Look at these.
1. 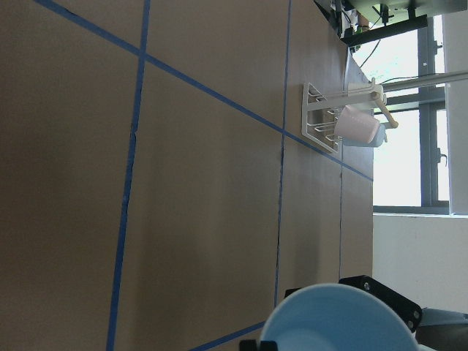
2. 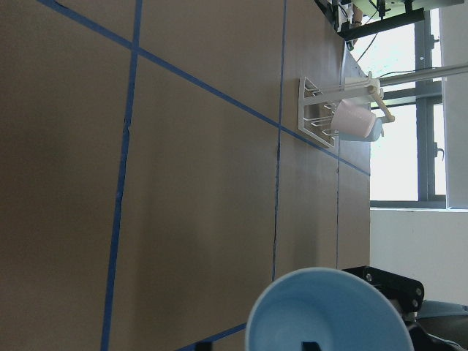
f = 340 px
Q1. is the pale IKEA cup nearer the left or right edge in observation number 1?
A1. right

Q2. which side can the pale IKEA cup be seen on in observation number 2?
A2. right

